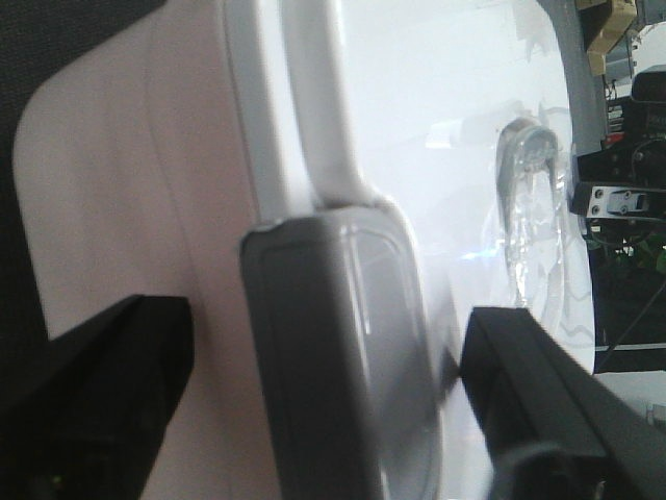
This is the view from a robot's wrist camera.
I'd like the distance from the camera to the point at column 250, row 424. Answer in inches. 4.0 inches
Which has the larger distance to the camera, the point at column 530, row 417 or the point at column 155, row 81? the point at column 155, row 81
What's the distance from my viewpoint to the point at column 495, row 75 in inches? 6.6 inches
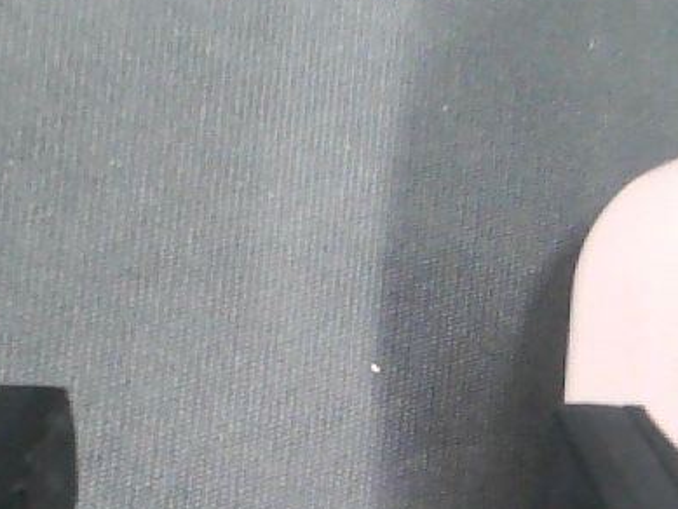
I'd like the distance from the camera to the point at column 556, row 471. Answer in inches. 4.3 inches
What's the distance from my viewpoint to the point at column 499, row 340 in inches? 11.5 inches
